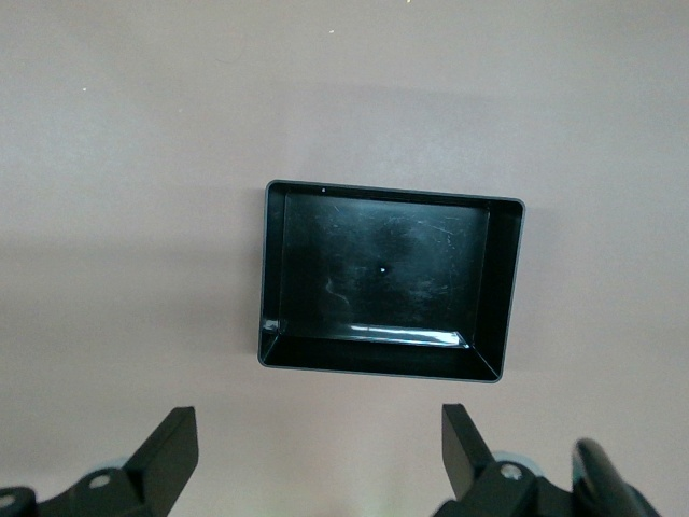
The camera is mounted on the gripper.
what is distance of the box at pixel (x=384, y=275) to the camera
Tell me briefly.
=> 625 mm from the camera.
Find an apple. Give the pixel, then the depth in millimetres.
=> I can't find the apple in this picture.
